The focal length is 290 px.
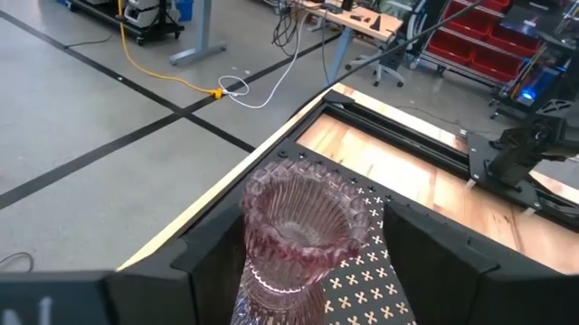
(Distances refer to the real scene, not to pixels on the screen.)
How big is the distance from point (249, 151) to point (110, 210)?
81.8 centimetres

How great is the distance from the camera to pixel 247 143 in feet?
6.199

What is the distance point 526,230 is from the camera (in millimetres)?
487

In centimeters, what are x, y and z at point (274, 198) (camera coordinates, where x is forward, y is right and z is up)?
(10.9, -0.6, -1.2)

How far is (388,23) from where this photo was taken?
190.5 cm

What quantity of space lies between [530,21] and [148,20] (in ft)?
13.616

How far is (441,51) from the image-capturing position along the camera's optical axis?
13.002 ft

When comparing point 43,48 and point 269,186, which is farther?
point 43,48

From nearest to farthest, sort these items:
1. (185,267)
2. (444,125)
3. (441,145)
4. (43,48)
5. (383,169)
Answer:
(185,267) < (383,169) < (441,145) < (43,48) < (444,125)

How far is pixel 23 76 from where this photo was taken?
1807mm

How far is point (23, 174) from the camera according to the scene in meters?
1.295

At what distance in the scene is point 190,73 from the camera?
2379 millimetres

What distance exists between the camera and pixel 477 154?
60.1 cm

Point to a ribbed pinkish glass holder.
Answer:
[298, 230]

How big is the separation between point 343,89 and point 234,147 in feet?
3.877

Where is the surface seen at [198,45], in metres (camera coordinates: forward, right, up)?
(2.595, -0.831, 1.068)

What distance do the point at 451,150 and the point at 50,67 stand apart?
96.83 inches

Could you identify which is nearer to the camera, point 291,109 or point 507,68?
point 291,109
